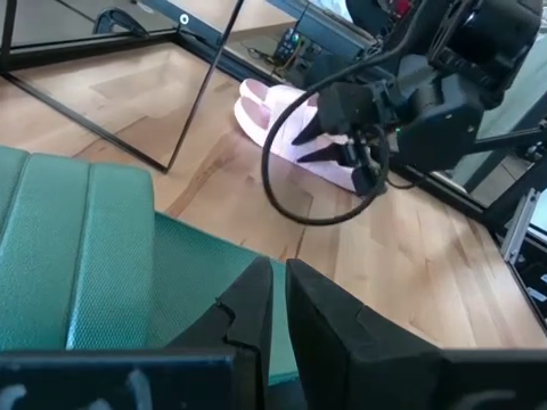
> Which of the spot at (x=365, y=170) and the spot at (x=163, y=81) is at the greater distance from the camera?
spot at (x=163, y=81)
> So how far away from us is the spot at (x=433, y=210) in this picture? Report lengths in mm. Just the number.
703
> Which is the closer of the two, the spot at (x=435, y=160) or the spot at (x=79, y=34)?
spot at (x=435, y=160)
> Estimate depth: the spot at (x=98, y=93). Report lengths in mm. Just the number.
440
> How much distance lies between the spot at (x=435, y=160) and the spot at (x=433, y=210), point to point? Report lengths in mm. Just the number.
377
